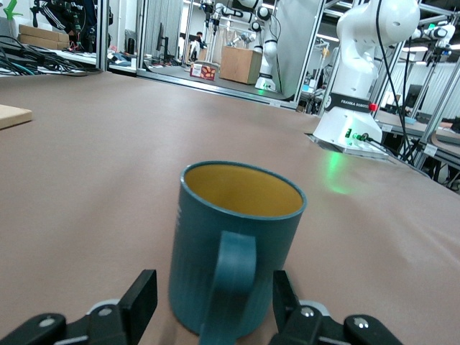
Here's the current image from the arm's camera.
Is the gripper to the left of the cup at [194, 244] in the image?
Answer: Nope
If I'm looking through this camera, how far away is the cup in inches?
Answer: 6.0 inches
